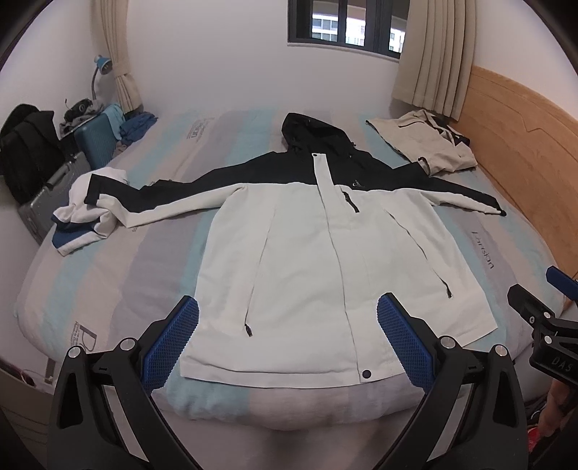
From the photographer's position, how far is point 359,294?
1.221 ft

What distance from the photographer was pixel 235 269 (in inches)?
16.15

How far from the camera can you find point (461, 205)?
57.0 centimetres

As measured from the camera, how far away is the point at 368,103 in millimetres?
1055

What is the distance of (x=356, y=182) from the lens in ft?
2.143

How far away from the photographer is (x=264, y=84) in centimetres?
100.6

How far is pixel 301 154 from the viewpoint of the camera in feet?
2.410

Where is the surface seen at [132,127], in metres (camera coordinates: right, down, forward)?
(-0.891, -0.636, 0.946)

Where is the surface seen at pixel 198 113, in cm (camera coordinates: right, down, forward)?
(-51.0, -72.6, 108.4)

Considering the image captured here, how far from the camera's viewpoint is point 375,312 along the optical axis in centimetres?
34.8

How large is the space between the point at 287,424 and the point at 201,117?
1.326 metres

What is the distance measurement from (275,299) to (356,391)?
0.668 ft

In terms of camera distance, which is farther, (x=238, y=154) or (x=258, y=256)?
(x=238, y=154)

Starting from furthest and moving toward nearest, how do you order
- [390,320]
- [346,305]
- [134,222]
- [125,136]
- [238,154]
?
[125,136] → [238,154] → [134,222] → [346,305] → [390,320]

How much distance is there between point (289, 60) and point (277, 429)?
138.3 centimetres

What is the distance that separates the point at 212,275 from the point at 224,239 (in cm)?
9.0

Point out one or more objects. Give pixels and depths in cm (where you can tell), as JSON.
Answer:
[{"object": "folded beige garment", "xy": [426, 145], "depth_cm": 85.2}, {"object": "wooden headboard", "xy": [524, 152]}, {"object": "black bag", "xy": [25, 152]}, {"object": "striped bed", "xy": [119, 275], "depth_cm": 39.3}]

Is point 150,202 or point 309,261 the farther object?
point 150,202
